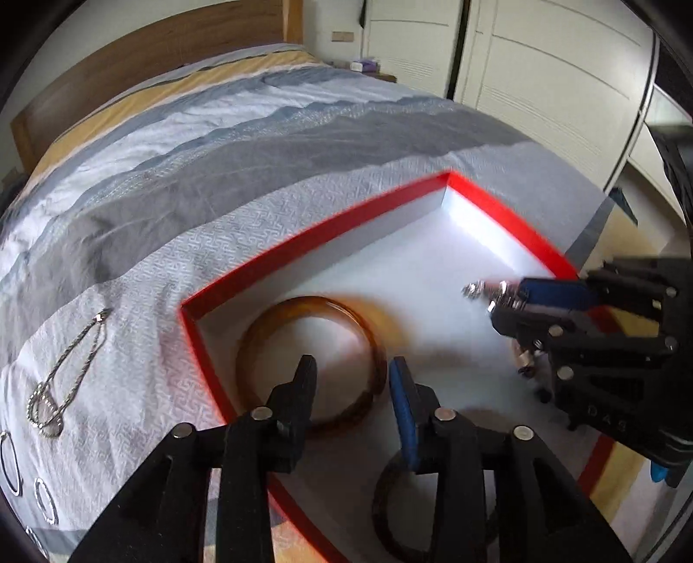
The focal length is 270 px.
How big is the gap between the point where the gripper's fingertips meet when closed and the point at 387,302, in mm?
44

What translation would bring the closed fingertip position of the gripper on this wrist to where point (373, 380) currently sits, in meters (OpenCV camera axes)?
(0.011, 0.008, -0.002)

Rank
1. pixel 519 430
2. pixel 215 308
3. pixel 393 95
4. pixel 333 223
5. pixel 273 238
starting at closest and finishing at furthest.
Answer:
pixel 519 430 < pixel 215 308 < pixel 333 223 < pixel 273 238 < pixel 393 95

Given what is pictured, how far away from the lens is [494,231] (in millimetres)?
176

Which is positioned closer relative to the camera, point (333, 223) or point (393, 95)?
point (333, 223)

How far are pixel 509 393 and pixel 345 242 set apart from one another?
0.437 feet

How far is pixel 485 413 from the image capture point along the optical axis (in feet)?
0.40

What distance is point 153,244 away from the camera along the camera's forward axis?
0.17 metres

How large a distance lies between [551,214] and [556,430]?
0.758 feet

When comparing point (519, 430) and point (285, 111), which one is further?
point (285, 111)

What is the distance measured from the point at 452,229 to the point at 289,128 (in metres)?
0.26

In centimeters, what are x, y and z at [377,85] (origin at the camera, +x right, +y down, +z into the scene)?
(6.9, -56.8, 55.9)

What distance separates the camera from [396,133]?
0.30 meters

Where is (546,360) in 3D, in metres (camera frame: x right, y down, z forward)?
(0.127, 0.043, 0.137)

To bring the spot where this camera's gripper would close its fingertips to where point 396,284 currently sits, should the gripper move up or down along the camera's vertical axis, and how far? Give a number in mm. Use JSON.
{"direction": "up", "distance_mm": 41}

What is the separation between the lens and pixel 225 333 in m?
0.13

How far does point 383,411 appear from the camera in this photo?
121 millimetres

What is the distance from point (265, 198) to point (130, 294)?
133 mm

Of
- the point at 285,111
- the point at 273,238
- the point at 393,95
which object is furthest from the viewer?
the point at 393,95

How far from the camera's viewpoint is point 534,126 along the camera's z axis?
79.7 centimetres

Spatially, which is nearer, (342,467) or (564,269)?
(342,467)

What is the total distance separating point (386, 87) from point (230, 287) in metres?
0.71

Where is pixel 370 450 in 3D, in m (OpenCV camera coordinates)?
(0.008, 0.072, 0.109)

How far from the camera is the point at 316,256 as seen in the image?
0.15 metres

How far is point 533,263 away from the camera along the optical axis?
0.16 meters

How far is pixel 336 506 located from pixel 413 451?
6.1 centimetres

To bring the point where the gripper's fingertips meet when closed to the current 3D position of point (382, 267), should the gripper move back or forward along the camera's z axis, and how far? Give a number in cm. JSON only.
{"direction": "forward", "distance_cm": 3.8}
